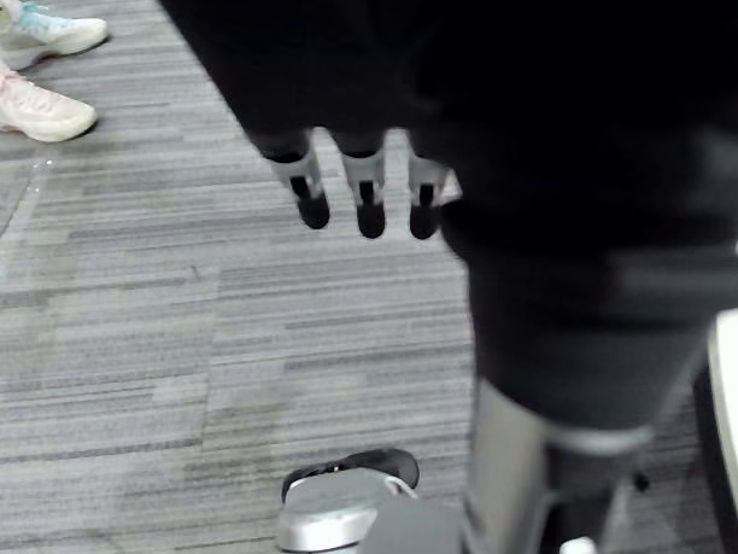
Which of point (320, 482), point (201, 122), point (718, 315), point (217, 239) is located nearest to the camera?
point (718, 315)

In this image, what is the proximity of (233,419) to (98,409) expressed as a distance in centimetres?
18.6

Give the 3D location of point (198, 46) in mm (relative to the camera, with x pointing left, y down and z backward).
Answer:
(30, -41, -67)

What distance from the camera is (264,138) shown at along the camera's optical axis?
88mm

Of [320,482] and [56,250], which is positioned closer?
[320,482]

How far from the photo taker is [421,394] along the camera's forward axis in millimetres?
483

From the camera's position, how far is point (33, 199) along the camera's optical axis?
2.119ft

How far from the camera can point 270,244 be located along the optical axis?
590 mm

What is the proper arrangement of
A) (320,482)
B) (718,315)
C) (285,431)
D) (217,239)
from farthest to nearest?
1. (217,239)
2. (285,431)
3. (320,482)
4. (718,315)

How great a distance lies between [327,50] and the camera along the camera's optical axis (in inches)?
2.44

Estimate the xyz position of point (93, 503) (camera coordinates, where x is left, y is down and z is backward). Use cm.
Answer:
(34.1, 28.1, -45.0)

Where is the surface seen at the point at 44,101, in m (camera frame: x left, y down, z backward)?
(0.604, -0.324, -0.696)

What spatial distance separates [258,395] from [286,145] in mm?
457

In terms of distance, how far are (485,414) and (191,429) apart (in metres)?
0.508

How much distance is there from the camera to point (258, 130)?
0.083 meters

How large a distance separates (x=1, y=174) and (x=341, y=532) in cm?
86.5

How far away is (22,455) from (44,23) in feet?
2.844

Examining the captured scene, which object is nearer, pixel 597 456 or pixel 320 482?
pixel 597 456

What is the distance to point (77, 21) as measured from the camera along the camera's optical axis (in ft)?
2.685

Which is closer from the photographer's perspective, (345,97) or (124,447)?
(345,97)

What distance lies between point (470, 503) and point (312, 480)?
0.866 ft

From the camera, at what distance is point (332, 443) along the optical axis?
0.462 m

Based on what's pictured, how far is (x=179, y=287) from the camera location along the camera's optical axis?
561mm
